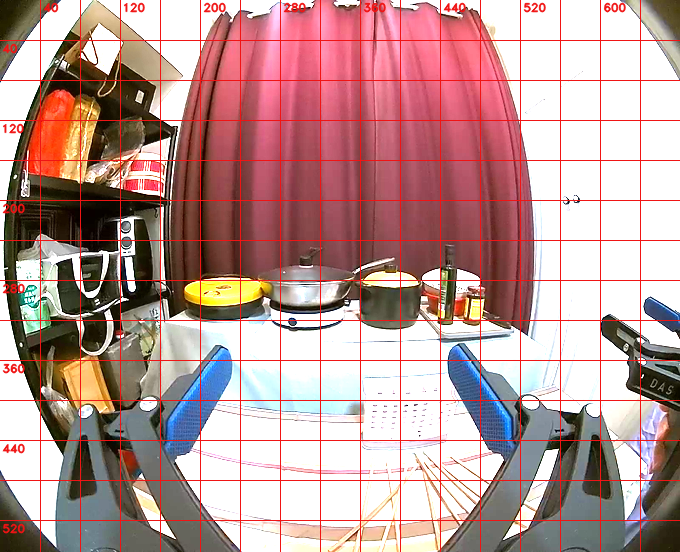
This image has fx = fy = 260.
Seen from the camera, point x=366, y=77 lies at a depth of 100.4 centimeters.
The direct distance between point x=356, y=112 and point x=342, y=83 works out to 19.1 centimeters.
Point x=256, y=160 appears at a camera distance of 109.5 centimeters.
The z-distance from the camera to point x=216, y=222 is 114.8 centimeters.
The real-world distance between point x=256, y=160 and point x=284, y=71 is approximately 55.0 centimeters.
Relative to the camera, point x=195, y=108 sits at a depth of 100.3 centimeters.
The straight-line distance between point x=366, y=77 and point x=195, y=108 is 88.5 centimeters.
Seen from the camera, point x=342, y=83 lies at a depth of 106.4 centimeters.
